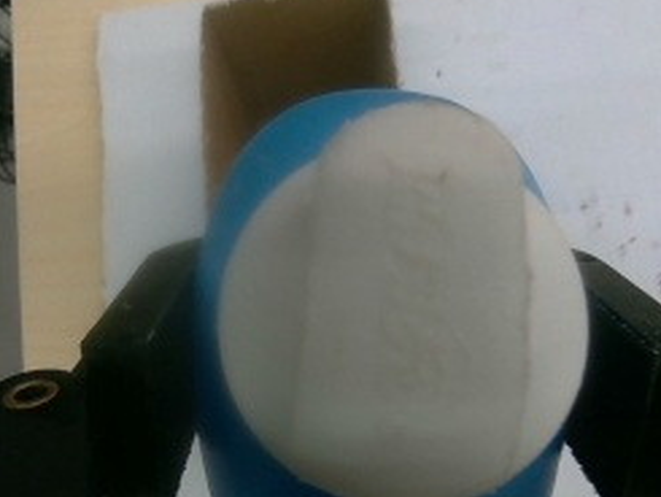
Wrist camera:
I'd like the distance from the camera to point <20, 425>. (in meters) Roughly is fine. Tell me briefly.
From where the picture was taken, point <20, 425> is about 0.07 m away.

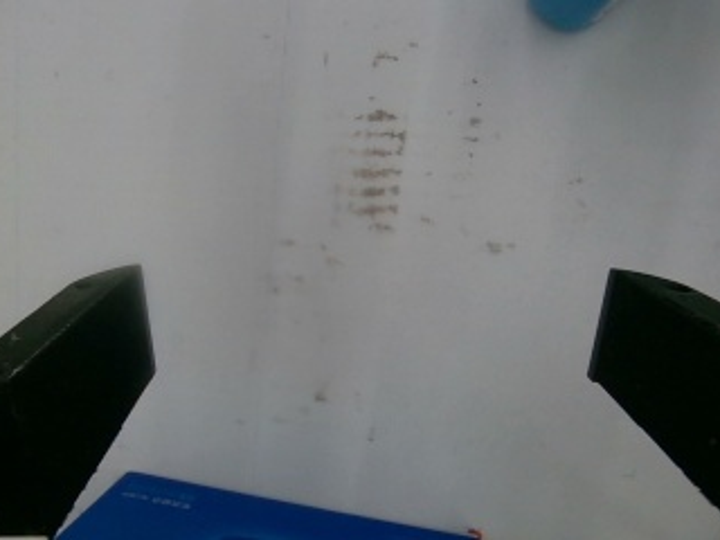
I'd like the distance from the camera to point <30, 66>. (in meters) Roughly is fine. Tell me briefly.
From where the picture was taken, point <30, 66> is about 0.30 m away.

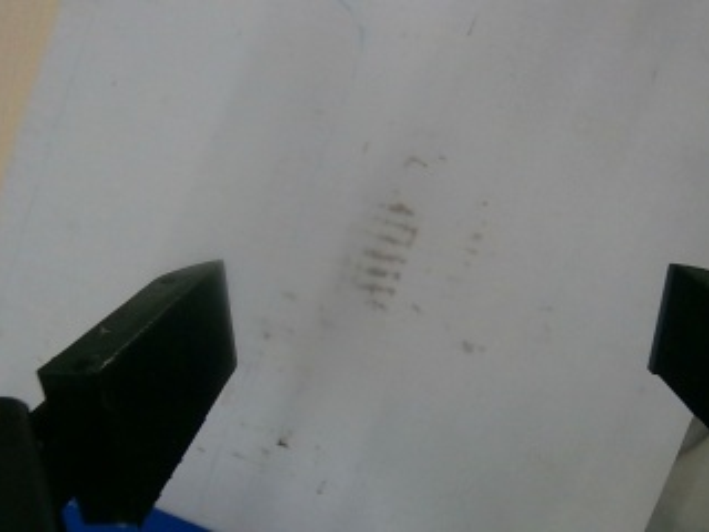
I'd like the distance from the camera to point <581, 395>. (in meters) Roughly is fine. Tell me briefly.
From where the picture was taken, point <581, 395> is about 0.32 m away.

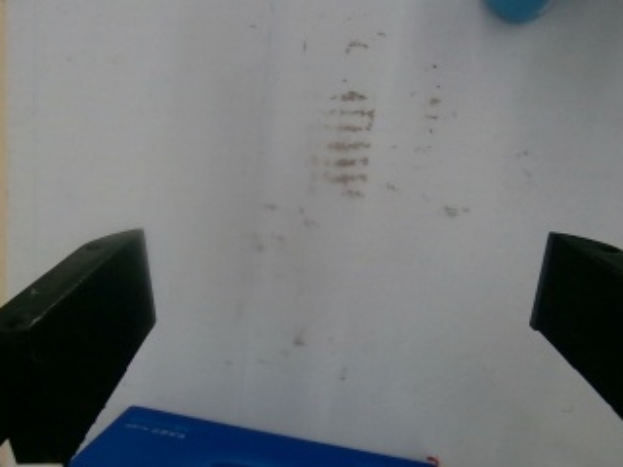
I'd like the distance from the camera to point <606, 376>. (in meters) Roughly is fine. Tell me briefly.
From where the picture was taken, point <606, 376> is about 0.08 m away.

